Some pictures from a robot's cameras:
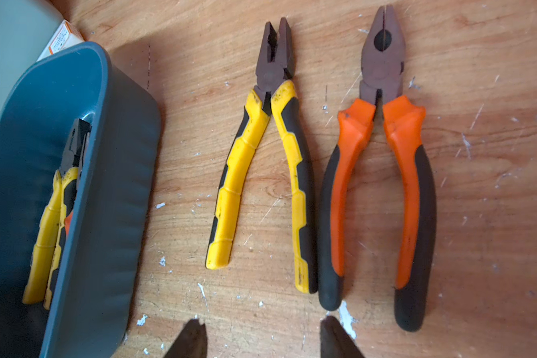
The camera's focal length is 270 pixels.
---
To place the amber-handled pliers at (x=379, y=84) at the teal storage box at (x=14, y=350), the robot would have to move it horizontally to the left in the image.
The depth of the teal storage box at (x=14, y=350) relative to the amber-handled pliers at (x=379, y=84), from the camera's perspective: farther.
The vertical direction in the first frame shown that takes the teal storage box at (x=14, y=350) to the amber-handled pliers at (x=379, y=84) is up.
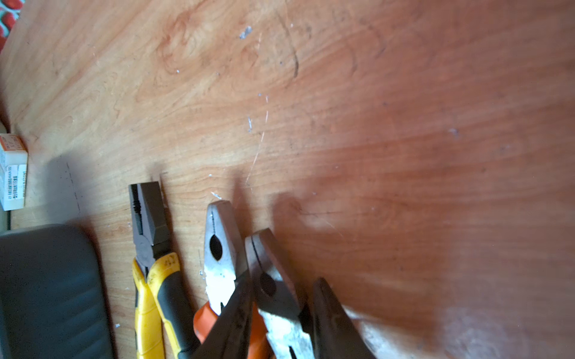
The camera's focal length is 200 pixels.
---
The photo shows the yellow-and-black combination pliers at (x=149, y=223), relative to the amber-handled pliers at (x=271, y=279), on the left.
